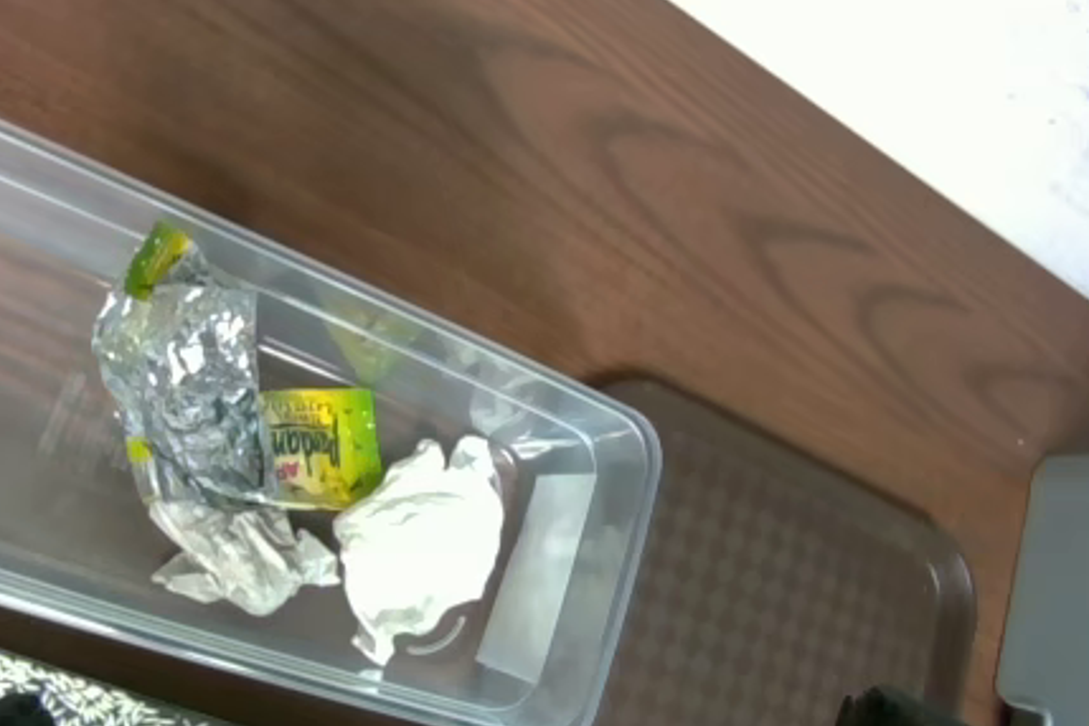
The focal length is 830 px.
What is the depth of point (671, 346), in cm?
45.0
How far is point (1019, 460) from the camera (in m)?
0.548
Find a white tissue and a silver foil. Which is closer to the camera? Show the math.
White tissue: at (417, 534), depth ~ 35.2 cm
Silver foil: at (173, 341), depth ~ 27.4 cm
Comparison: 27.4 < 35.2
Answer: silver foil
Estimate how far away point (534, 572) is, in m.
0.370
